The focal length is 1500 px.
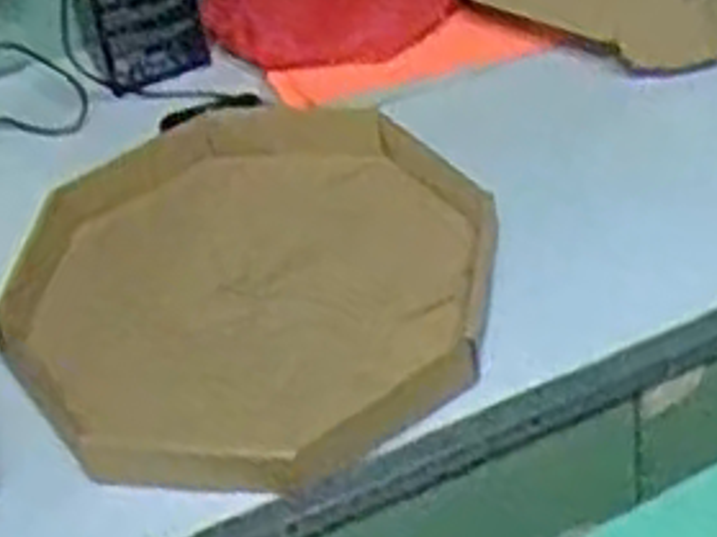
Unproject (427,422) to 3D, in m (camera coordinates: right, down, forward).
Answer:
(0.041, 0.090, 0.881)

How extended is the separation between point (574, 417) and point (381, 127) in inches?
10.09

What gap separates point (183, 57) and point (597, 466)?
1.594 feet

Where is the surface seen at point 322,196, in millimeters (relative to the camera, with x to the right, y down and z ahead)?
(-24, -48, 1001)

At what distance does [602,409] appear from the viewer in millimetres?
923

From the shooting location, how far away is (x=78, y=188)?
1031 millimetres

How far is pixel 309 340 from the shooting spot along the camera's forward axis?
916 mm

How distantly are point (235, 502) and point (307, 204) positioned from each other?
0.795ft

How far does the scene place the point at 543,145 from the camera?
43.44 inches

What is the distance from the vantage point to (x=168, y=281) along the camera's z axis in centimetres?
97.4

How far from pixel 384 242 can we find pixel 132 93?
0.33m

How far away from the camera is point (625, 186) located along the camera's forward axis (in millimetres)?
1101

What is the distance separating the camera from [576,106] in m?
1.12

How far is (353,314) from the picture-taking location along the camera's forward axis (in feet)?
3.03

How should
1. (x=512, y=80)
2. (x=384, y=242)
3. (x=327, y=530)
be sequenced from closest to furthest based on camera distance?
(x=327, y=530) < (x=384, y=242) < (x=512, y=80)

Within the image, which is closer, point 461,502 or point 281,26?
point 461,502

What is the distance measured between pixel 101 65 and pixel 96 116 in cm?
4.5

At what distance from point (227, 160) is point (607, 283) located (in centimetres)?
28.7

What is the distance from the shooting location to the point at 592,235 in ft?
3.56

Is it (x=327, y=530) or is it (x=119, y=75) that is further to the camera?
(x=119, y=75)

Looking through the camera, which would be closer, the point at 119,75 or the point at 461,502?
the point at 461,502

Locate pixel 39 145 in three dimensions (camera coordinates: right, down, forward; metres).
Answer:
(-0.260, -0.101, 1.221)

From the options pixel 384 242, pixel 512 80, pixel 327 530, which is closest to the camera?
pixel 327 530
